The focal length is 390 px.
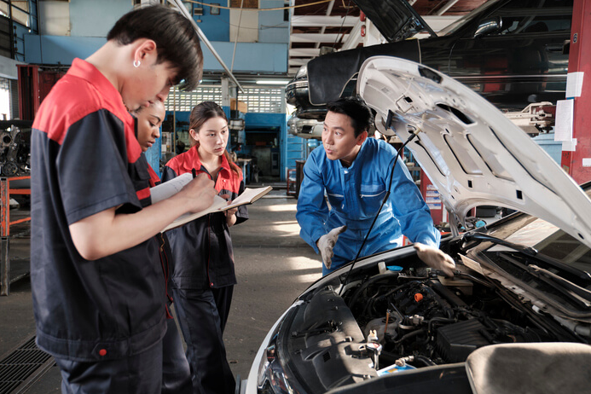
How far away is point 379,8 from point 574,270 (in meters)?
3.77

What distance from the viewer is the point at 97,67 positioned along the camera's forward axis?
2.98ft

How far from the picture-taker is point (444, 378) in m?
0.96

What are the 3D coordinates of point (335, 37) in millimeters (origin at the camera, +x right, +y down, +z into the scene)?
(987, -3943, 9630)

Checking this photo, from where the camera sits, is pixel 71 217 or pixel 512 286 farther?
pixel 512 286

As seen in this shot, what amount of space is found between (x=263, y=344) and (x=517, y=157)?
1.12m

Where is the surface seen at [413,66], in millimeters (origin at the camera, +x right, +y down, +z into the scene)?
(333, -371, 1110)

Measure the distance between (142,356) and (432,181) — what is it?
157 centimetres

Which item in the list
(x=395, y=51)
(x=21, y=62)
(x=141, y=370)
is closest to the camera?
(x=141, y=370)

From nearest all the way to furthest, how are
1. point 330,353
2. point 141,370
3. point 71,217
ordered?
point 71,217 < point 141,370 < point 330,353

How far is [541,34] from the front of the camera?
396 centimetres

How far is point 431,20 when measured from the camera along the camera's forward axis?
7.97 meters

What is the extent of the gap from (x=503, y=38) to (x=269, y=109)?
13852 mm

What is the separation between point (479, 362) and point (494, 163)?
689 mm

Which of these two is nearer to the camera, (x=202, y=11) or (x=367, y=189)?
(x=367, y=189)

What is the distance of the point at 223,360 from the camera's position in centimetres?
199

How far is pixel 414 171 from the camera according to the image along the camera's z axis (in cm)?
707

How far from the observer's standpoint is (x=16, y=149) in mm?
6027

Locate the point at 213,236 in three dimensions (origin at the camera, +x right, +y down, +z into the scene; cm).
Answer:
(-43, 21, 204)

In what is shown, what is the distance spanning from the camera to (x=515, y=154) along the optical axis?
1106mm

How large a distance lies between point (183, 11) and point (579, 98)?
133 inches

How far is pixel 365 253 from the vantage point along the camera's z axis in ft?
7.98

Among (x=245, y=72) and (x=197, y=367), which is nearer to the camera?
(x=197, y=367)
